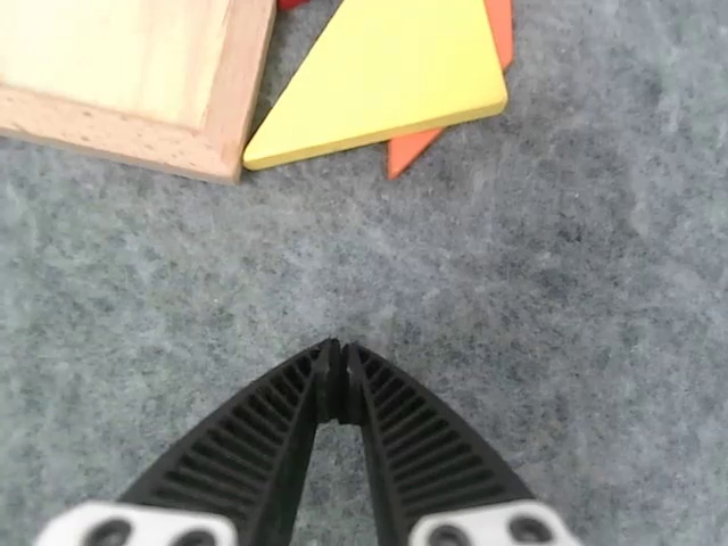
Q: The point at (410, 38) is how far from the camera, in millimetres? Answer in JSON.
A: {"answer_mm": 139}
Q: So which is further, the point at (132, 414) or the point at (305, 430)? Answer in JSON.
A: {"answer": "point at (132, 414)"}
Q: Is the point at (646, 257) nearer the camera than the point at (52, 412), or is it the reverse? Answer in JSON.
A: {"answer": "point at (52, 412)"}
